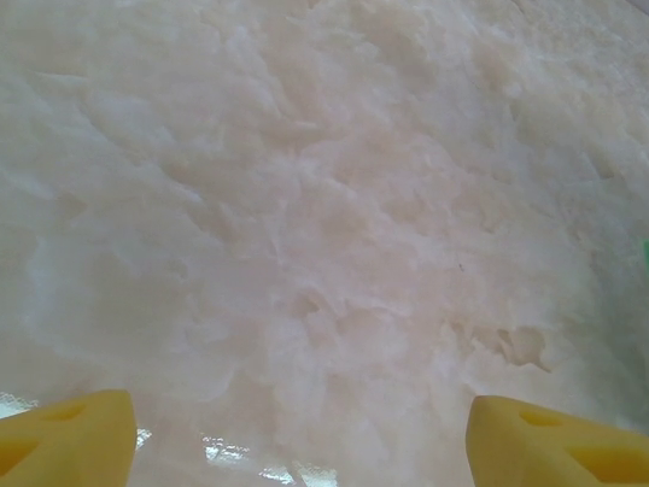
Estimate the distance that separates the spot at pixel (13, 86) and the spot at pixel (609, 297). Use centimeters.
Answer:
40
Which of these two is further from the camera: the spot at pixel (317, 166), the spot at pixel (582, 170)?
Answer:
spot at pixel (582, 170)
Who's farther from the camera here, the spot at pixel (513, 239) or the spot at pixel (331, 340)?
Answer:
spot at pixel (513, 239)
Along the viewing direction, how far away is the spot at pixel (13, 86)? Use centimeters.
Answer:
21
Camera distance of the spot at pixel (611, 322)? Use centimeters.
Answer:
35
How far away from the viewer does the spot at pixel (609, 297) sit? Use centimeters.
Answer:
36
